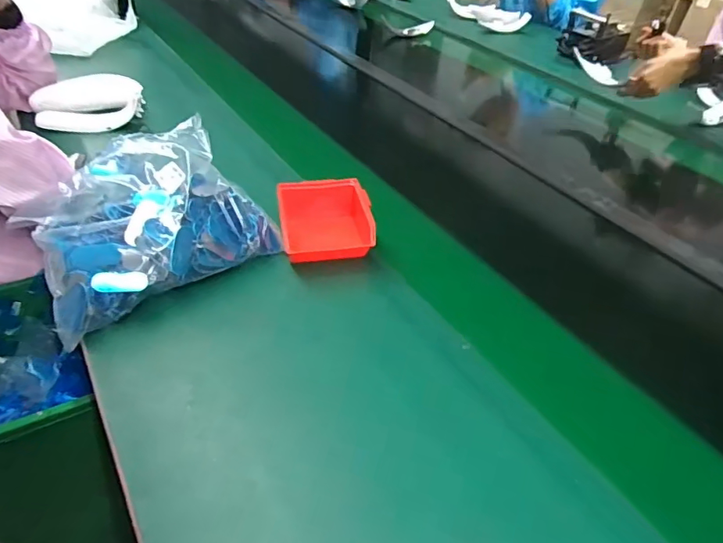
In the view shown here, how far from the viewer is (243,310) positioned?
0.619 meters

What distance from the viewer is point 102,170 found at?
2.740 ft

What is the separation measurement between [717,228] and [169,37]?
5.140 ft

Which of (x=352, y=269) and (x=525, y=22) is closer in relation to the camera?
(x=352, y=269)

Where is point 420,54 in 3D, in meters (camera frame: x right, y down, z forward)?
(0.262, -0.971, 2.220)

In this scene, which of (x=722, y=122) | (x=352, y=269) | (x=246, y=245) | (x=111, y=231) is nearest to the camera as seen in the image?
(x=111, y=231)

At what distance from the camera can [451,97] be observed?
215.9cm

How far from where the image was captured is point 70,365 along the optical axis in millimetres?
837

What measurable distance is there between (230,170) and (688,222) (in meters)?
1.120

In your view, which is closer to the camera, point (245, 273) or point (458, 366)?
point (458, 366)

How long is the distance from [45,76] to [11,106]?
8.9 cm

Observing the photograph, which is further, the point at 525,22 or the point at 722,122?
the point at 525,22

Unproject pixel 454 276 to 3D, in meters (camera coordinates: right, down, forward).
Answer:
(0.136, 0.008, 0.727)

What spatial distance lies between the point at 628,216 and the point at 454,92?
1.498 m

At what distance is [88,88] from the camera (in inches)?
41.01

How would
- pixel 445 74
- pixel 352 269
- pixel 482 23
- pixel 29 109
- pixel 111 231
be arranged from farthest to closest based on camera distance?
pixel 445 74 → pixel 482 23 → pixel 29 109 → pixel 352 269 → pixel 111 231

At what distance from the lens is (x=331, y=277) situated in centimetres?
70.3

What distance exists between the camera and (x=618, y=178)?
1272mm

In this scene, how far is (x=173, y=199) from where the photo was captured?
1.989 ft

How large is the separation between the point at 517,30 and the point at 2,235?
1587 millimetres

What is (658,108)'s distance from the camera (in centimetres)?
142.4

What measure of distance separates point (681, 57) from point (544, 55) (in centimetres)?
63.8

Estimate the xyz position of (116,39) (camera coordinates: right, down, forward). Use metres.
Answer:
(-0.689, -0.647, 1.362)
